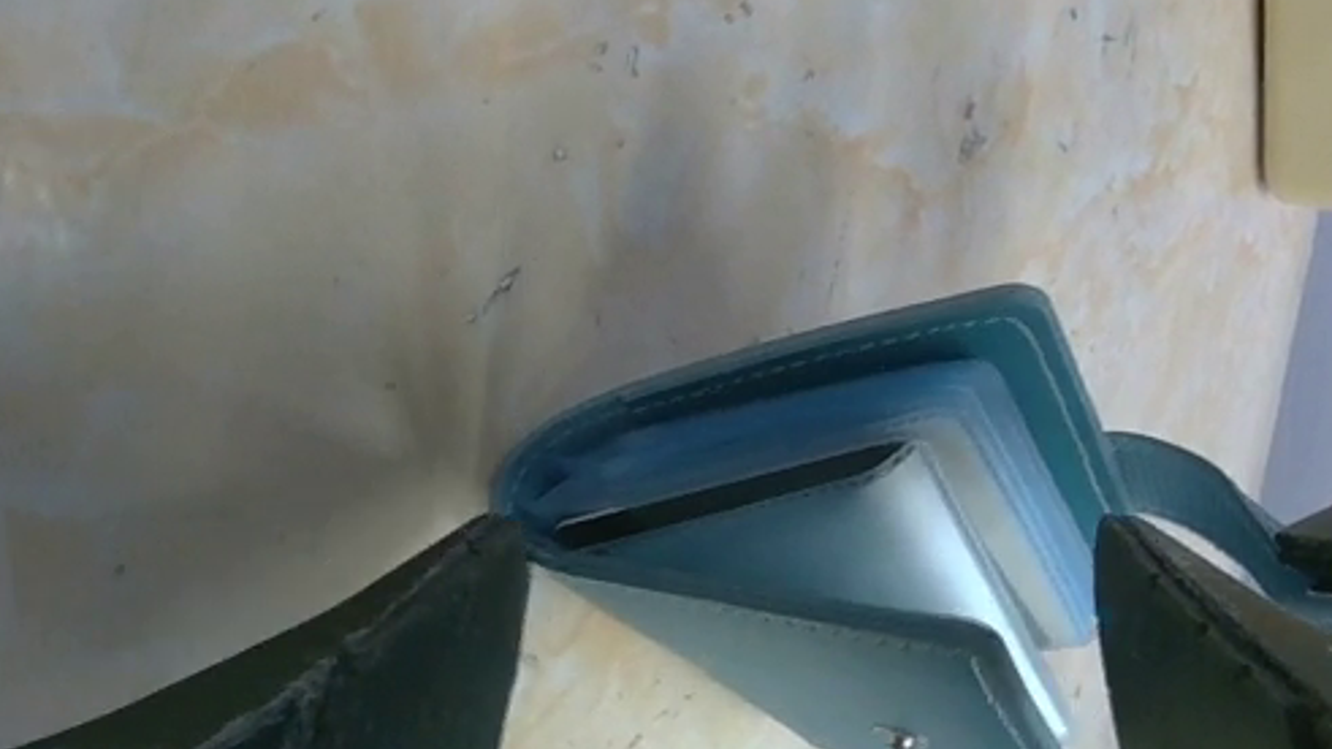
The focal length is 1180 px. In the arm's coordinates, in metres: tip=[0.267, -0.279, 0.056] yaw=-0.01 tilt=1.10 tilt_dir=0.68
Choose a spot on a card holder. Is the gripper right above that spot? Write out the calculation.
Card holder: at (831, 552)
Where the gripper would land: (806, 543)
Offset right in the picture ≈ 0.000 m
Offset up in the picture ≈ 0.000 m
Picture right, in the arm's axes = (cos(yaw), sin(yaw)) = (cos(-0.01), sin(-0.01)) = (1.000, -0.010)
Picture up, in the arm's axes = (-sin(yaw), cos(yaw)) = (0.010, 1.000)
Move = offset right × picture right + offset up × picture up = 0.000 × (1.000, -0.010) + 0.000 × (0.010, 1.000) = (0.000, 0.000) m
Target = tip + move = (0.267, -0.279) + (0.000, 0.000) = (0.267, -0.279) m
Distance to move = √(0.000² + 0.000²) = 0.000 m
Lined up (within 0.02 m)? 0.000 < 0.02, so yes
